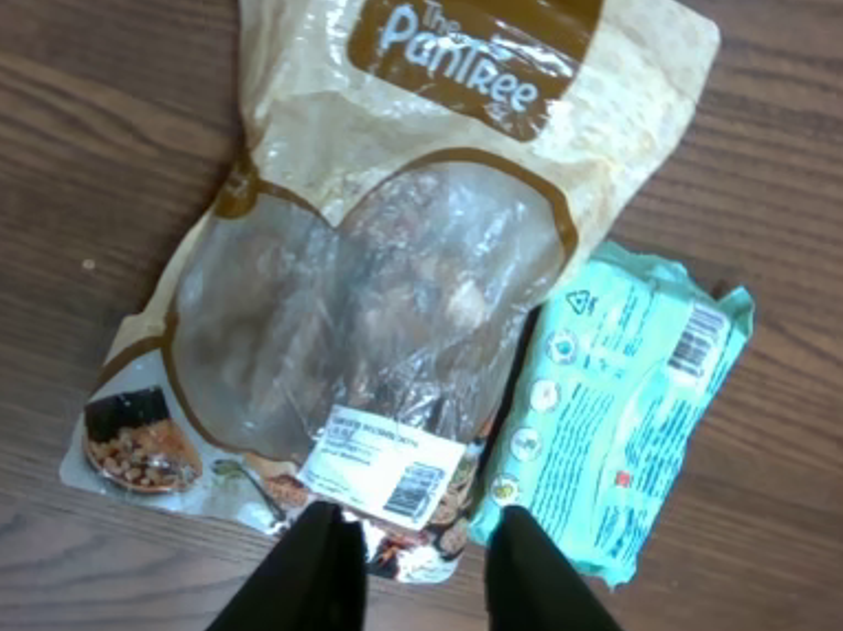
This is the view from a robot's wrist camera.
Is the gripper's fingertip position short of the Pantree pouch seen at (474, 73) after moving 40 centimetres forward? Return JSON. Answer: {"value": false}
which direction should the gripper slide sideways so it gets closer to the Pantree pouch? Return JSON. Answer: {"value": "right"}
